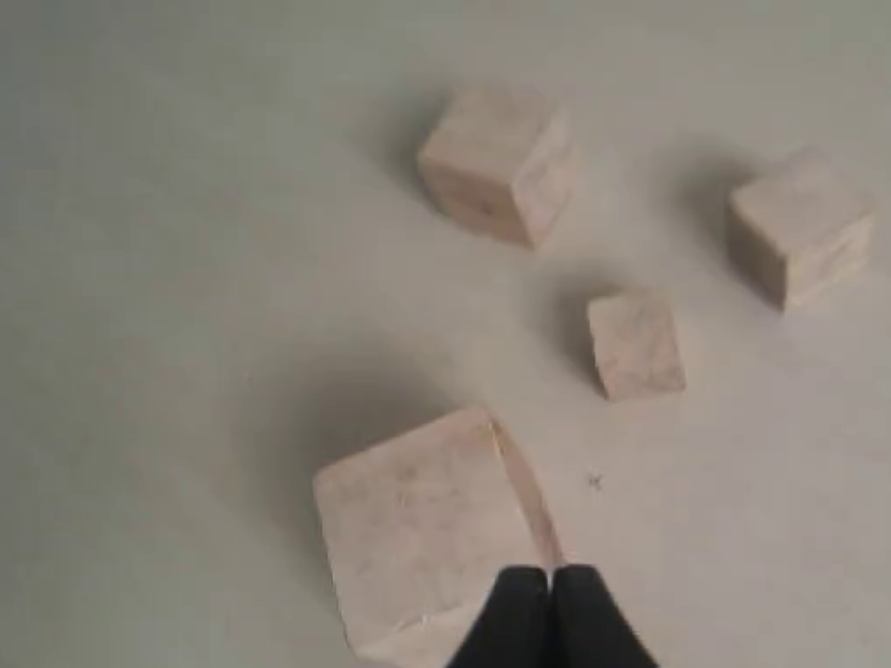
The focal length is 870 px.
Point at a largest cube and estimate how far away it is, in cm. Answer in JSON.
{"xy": [427, 556], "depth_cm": 32.7}
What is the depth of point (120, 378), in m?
0.52
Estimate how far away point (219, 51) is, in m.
0.63
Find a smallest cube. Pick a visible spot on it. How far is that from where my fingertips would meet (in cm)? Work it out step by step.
Where the fingertips would meet: at (541, 617), depth ~ 12.0 cm
Smallest cube: at (636, 344), depth ~ 40.2 cm
Ahead = object depth - fingertip depth = 40.2 - 12.0 = 28.2 cm
Right of the fingertips ~ 4.3 cm
Down from the fingertips ~ -5.2 cm
Distance = sqrt(ahead**2 + right**2 + down**2) = sqrt(28.2**2 + 4.3**2 + (-5.2)**2) = 29.0 cm
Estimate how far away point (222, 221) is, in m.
0.56
